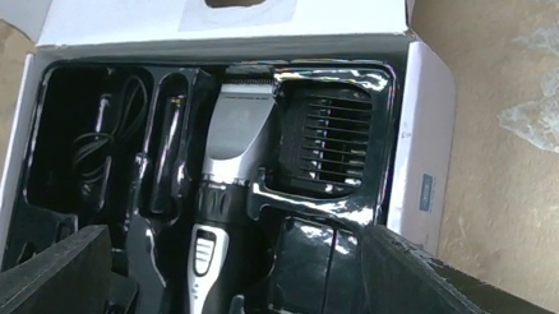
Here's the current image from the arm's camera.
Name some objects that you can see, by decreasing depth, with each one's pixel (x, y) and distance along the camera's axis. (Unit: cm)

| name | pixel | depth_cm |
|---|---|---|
| black coiled cable | [92, 152] | 37.2 |
| black comb attachment | [326, 129] | 25.1 |

